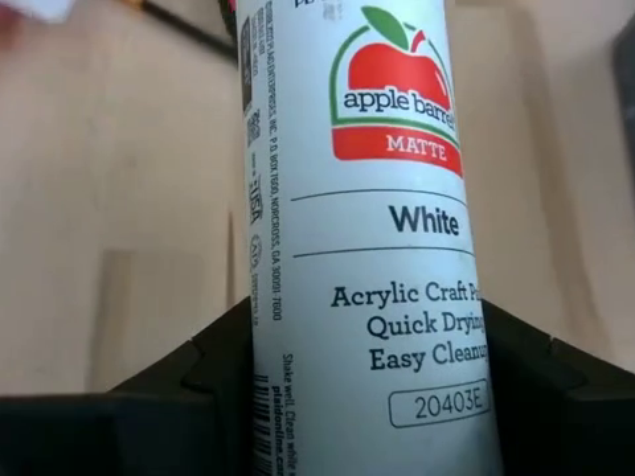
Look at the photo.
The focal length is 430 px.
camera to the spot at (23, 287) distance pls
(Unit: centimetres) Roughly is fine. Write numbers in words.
Fifteen centimetres.
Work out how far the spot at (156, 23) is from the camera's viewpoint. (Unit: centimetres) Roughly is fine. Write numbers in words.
Eighteen centimetres.
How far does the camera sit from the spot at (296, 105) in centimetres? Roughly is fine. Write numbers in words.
Eight centimetres.
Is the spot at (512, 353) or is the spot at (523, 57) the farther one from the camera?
The spot at (523, 57).
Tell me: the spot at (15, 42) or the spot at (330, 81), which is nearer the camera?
The spot at (330, 81).
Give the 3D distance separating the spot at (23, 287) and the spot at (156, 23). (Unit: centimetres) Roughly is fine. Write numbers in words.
Twelve centimetres.
